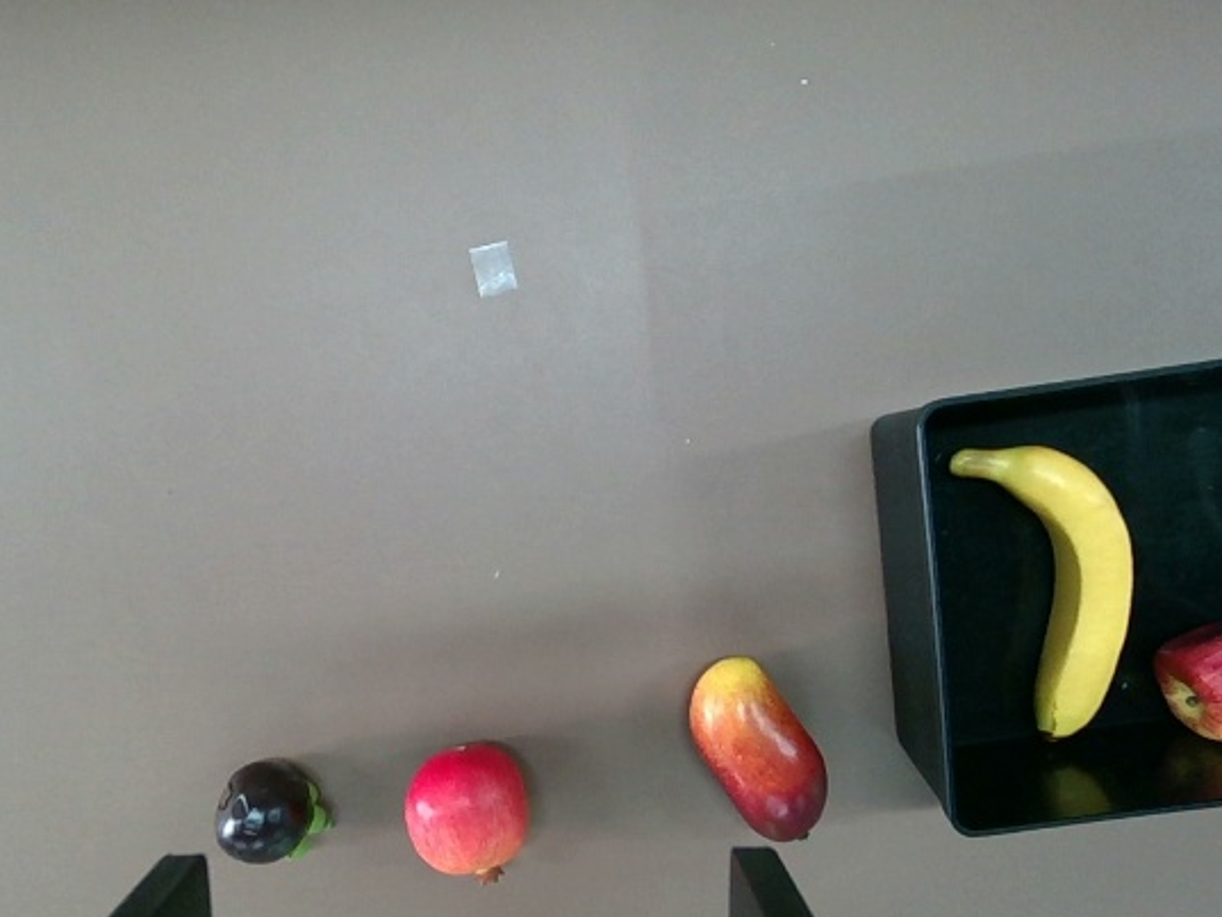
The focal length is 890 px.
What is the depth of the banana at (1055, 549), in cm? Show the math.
Physical size ≈ 16.1 cm
Opposite edges: (1021, 447), (1105, 694)
Apparent size = √((1105 - 1021)² + (694 - 447)²) = 261 px
Distance = focal length × physical size / apparent size = 890 × 16.1 / 261 = 54.9 cm
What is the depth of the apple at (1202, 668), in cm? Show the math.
Physical size ≈ 6.4 cm
Opposite edges: (1202, 629), (1202, 736)
Apparent size = 736 - 629 = 107 px
Distance = focal length × physical size / apparent size = 890 × 6.4 / 107 = 53.2 cm
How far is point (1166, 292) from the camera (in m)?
0.533
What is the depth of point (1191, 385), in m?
0.536
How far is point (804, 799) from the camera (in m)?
0.534
